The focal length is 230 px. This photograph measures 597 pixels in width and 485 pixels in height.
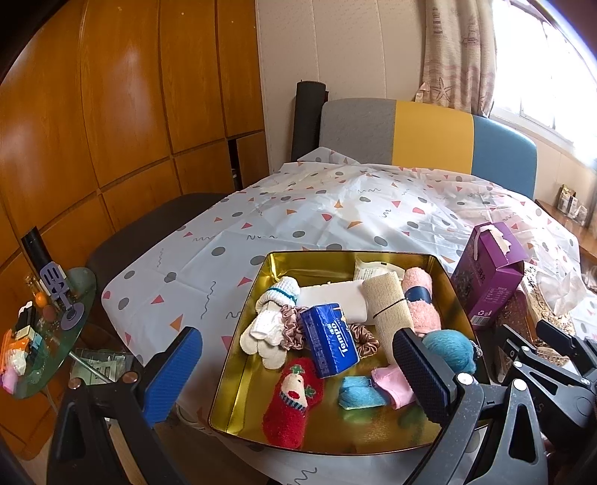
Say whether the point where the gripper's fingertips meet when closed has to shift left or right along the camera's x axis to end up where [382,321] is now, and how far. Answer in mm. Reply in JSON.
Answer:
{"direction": "right", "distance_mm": 96}

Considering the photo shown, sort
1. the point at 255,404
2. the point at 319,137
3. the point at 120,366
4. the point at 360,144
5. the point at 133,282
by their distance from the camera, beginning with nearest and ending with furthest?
the point at 255,404 → the point at 133,282 → the point at 120,366 → the point at 360,144 → the point at 319,137

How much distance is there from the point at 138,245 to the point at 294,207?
457 millimetres

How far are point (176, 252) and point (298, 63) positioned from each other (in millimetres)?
1334

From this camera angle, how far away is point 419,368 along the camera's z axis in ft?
0.256

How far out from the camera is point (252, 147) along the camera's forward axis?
4.286ft

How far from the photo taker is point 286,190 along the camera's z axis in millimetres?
748

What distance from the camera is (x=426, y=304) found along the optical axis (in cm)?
25.6

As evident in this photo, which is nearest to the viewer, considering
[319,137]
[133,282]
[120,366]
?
[133,282]

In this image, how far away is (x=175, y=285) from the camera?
0.389 meters

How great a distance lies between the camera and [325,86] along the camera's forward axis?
1.016 m

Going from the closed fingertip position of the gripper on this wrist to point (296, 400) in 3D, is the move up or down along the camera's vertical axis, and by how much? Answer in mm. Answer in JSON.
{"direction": "down", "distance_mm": 92}

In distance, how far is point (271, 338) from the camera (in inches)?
9.47

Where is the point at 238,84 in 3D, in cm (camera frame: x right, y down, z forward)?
(-34.3, -103.8, 102.9)

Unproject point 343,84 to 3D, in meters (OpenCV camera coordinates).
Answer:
(0.270, -1.005, 1.000)

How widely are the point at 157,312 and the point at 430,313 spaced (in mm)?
415

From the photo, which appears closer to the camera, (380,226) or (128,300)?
(128,300)

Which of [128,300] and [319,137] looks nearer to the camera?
[128,300]

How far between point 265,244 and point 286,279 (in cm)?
18.6

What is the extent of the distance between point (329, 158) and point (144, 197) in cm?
85.9

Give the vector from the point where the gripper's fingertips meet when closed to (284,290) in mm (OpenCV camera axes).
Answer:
(-16, 3, 163)

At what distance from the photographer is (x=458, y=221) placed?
55.9cm

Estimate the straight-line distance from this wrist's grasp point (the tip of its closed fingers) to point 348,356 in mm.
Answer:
119

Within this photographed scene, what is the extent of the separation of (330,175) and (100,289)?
2.656 ft

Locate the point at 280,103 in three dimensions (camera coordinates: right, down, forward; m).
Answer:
(-0.104, -1.023, 1.237)

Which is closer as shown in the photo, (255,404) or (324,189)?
(255,404)

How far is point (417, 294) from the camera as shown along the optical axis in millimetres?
273
